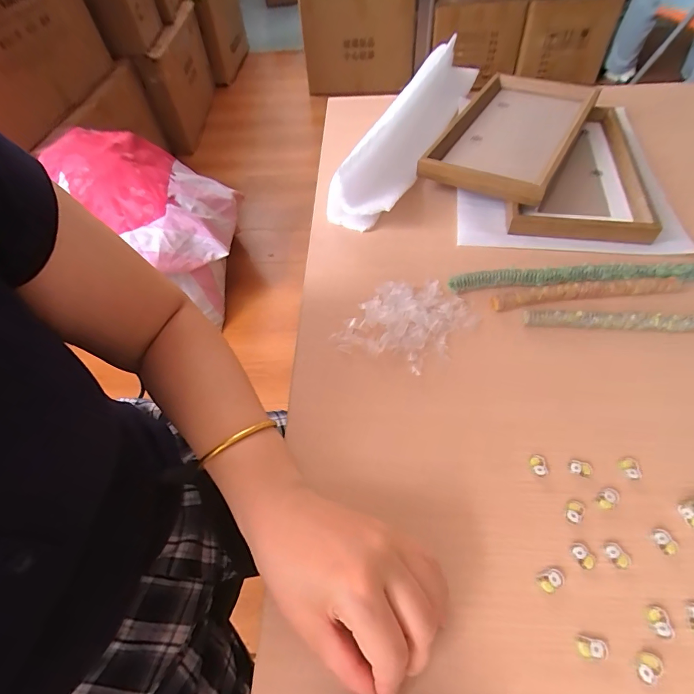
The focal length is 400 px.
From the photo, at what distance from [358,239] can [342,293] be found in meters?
0.09

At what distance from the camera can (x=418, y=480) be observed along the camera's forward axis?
0.30 m

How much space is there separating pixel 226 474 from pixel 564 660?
0.24 m

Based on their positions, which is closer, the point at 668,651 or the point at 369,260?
the point at 668,651

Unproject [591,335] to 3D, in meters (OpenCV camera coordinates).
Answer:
(0.221, -0.011, 0.365)

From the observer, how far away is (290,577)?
0.23 m

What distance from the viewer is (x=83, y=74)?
135.2 cm

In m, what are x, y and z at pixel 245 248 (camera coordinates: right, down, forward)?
(-0.395, -0.381, 1.569)

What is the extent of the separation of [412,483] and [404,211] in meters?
0.33

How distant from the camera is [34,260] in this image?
234 millimetres

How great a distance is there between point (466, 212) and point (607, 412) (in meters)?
0.26

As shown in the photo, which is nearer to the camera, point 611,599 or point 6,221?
point 6,221

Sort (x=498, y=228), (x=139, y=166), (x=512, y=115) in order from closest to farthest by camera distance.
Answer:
1. (x=498, y=228)
2. (x=512, y=115)
3. (x=139, y=166)

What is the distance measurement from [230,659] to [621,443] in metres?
0.45

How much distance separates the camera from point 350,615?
7.99 inches

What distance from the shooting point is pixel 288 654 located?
9.80 inches

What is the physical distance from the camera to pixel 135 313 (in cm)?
31.0

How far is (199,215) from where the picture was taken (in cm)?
118.6

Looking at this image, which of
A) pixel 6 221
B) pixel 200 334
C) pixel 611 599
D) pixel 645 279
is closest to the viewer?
pixel 6 221

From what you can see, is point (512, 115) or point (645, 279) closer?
point (645, 279)

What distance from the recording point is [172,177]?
1196mm

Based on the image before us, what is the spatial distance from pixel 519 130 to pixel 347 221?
32.1 centimetres

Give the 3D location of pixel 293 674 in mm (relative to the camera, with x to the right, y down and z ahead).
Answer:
(-32, 197, 243)
